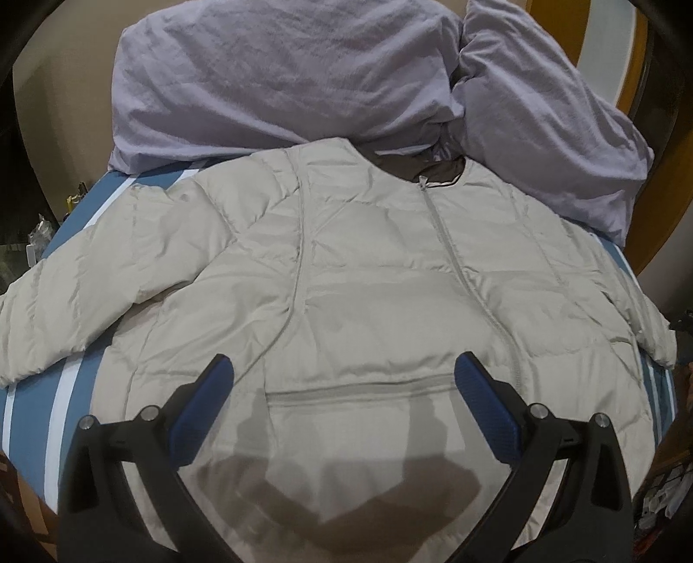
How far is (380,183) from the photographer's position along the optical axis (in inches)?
12.18

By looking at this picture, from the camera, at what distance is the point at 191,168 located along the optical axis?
0.335 m

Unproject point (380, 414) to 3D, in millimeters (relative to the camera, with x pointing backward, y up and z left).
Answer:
(-123, -67, -18)

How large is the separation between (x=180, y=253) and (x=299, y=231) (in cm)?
11.0

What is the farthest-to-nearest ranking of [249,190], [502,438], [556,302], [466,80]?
[466,80] > [249,190] > [556,302] > [502,438]

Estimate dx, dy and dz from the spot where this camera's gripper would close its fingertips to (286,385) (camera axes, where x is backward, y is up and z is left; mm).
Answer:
(-8, -22, 33)

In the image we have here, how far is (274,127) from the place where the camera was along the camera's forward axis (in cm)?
32.7

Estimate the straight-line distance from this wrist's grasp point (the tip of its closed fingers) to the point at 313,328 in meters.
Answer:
0.039

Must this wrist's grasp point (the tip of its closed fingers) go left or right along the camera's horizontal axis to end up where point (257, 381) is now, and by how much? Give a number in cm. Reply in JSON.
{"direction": "left", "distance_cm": 5.0}

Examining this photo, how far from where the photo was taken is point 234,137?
32.3 centimetres

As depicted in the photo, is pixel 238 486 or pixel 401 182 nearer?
pixel 238 486

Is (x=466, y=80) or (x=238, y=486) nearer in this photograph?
(x=238, y=486)

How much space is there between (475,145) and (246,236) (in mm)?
374

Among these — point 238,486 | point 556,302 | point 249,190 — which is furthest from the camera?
point 249,190

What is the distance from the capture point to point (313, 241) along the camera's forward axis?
0.234 metres

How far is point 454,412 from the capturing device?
12.3cm

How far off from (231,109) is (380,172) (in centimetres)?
23.2

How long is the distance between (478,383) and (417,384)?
0.172 ft

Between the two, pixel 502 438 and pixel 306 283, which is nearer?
pixel 502 438

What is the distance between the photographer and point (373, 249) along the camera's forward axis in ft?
0.757

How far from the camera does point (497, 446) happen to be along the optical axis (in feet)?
0.219

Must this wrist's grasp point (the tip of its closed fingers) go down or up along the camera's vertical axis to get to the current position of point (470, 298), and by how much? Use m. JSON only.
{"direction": "up", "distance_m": 0.023}

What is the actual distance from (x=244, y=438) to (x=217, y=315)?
0.089 m

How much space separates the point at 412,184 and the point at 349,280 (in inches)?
7.74

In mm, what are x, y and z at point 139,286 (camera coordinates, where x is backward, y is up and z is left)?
(-161, -3, 159)

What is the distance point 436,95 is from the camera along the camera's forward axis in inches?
12.24

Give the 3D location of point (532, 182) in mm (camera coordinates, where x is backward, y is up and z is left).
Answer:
(-358, 177, -328)
